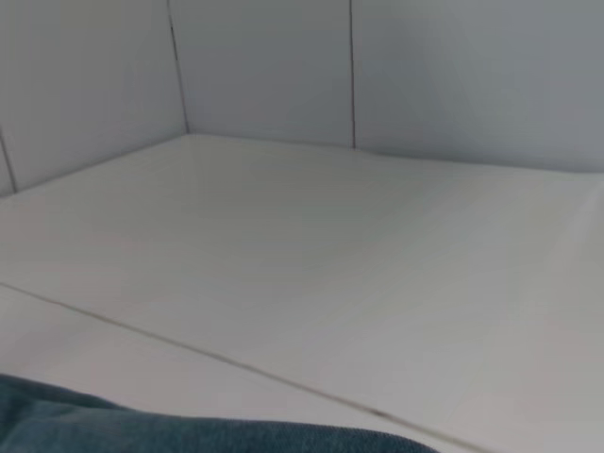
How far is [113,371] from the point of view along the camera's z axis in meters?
0.45

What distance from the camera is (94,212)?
31.05 inches

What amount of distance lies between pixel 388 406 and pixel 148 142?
803mm

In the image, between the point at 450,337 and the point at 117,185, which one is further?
the point at 117,185

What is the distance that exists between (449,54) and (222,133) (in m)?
0.46

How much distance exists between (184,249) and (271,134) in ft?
1.35

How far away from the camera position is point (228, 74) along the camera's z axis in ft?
3.29

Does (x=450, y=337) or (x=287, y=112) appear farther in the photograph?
(x=287, y=112)

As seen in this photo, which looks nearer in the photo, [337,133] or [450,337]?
[450,337]

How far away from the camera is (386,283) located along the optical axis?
1.782 ft

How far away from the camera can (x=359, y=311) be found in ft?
1.64

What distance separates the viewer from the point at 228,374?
17.07 inches

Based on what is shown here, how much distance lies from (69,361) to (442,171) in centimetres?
56.4

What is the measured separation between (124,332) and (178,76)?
0.69m

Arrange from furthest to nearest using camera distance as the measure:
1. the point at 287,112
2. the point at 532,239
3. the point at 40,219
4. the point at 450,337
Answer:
the point at 287,112 → the point at 40,219 → the point at 532,239 → the point at 450,337

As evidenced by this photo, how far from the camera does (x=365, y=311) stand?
0.50 metres

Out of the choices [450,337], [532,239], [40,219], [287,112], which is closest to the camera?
[450,337]

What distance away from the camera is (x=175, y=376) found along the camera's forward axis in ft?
1.42

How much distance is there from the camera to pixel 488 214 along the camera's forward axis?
67.6 centimetres

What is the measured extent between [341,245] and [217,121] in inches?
20.65

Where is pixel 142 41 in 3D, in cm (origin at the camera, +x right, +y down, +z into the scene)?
(-28.3, -32.0, 98.8)

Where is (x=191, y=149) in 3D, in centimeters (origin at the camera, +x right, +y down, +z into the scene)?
(-21.7, -14.6, 106.7)

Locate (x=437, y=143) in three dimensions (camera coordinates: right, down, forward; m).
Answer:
(0.194, -0.125, 0.856)
